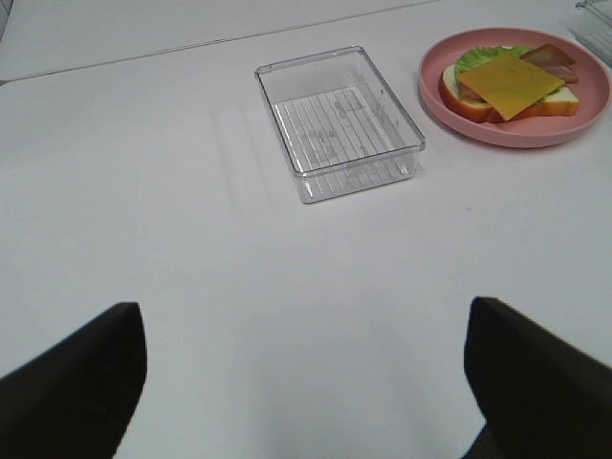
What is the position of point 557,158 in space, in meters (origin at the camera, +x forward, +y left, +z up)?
(0.498, -0.265, 0.053)

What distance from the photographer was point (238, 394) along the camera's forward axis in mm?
353

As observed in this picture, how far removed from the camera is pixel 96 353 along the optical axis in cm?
9.4

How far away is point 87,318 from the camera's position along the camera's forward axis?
1.317 feet

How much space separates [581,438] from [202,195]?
1.452ft

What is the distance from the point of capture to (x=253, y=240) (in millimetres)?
447

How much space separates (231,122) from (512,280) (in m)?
0.348

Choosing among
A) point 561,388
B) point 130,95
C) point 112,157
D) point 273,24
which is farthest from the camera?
point 273,24

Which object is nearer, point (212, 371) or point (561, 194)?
point (212, 371)

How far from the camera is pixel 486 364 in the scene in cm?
11.0

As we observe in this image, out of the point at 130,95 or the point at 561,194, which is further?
the point at 130,95

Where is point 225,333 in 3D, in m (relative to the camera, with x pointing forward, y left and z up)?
(0.386, 0.065, -0.102)

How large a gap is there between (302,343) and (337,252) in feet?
0.306

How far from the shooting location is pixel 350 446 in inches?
12.84

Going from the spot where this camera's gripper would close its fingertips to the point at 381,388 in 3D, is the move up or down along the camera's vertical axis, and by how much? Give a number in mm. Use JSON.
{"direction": "down", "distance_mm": 101}

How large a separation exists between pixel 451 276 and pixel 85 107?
0.480 metres

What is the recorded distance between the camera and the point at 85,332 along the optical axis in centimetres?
9.9

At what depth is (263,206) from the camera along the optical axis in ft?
1.560

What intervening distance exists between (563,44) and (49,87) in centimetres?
65.3

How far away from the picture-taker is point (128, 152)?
0.537 metres

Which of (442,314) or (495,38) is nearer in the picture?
(442,314)

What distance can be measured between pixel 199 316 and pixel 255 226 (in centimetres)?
10.4

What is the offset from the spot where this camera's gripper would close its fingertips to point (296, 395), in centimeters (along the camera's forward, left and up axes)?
(22.9, 0.5, -10.6)

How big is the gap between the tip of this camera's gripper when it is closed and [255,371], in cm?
26.3

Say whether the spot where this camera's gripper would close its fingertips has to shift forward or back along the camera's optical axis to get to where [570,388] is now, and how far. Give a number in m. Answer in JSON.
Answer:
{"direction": "back", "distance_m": 0.041}

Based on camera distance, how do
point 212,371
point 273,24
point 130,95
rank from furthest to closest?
point 273,24
point 130,95
point 212,371

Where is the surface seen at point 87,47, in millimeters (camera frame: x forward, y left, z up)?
(689, 314, 233)
